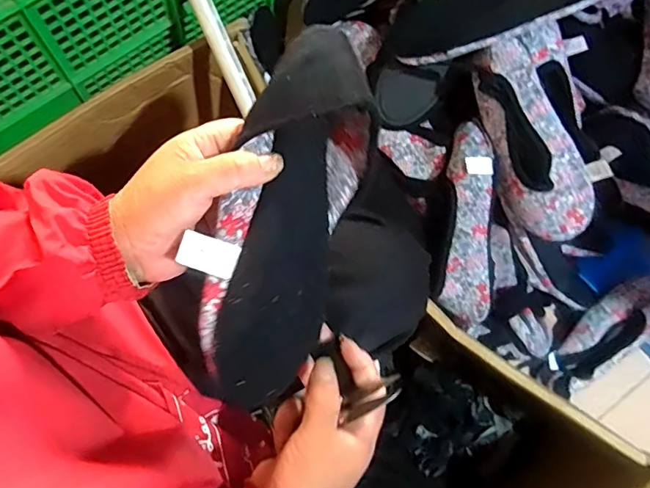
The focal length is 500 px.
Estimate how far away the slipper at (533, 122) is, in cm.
60.9
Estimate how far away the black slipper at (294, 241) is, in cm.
34.0
